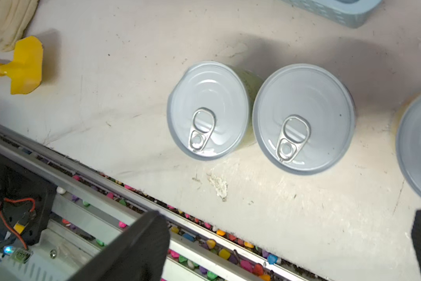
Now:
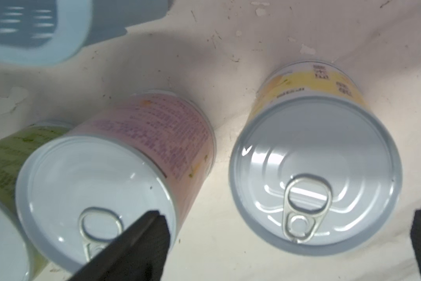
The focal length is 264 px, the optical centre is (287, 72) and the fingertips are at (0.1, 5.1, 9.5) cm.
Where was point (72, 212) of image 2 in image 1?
[283, 114]
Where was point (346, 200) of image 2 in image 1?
out of view
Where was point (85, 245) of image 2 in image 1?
[280, 139]
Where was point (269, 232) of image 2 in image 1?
[412, 181]
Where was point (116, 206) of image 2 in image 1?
[312, 120]
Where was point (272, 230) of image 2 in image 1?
[414, 180]
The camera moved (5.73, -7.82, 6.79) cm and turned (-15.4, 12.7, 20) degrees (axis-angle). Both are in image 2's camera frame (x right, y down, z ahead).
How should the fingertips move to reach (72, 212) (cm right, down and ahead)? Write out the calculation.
Same point in image 1: (283, 114)
Lens distortion: small
Without the rotation = (283, 114) rotated by (15.4, -12.7, -20) degrees = (227, 53)
Parallax in y = 53 − 212 = -159 px
Pixels from centre = 53 − 72 = -19 px
Depth = (focal length × move down − pixels from centre × move ahead) / parallax = (264 × (-7.82) − (-19) × 6.79) / (-159) = (-2064.48 − (-129.01)) / (-159) = -1935.47 / (-159) = 12.2 cm
Right of the camera ≈ -10.0 cm
Down from the camera ≈ 6.0 cm
Offset = (right, down, depth) − fingertips = (-10.0, 6.0, 12.2) − (0.1, 5.1, 9.5) = (-10.1, 0.9, 2.7) cm
If I closed now, would that point be between the fingertips? no
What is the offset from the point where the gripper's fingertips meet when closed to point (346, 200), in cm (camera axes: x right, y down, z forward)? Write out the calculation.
Same point in image 1: out of view, so can't triangulate
Estimated depth ≈ 12.0 cm
Right of the camera ≈ 2.7 cm
Down from the camera ≈ 5.4 cm
Offset = (right, down, depth) − fingertips = (2.7, 5.4, 12.0) − (0.1, 5.1, 9.5) = (2.6, 0.3, 2.5) cm
If I closed now, would that point be between the fingertips? no
